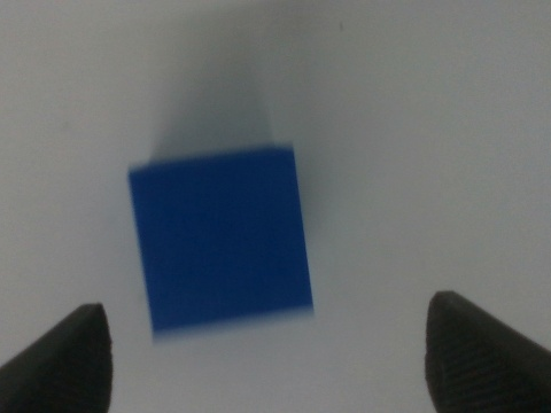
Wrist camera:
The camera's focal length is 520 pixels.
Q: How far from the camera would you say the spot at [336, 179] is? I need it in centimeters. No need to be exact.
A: 20 cm
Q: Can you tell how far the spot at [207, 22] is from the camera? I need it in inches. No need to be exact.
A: 8 in
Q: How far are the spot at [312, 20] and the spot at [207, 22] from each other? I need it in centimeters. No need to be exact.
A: 4 cm
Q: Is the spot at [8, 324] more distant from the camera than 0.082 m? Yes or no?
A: yes
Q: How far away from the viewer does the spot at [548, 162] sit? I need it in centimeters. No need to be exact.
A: 21 cm
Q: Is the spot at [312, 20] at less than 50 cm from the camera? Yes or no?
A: yes
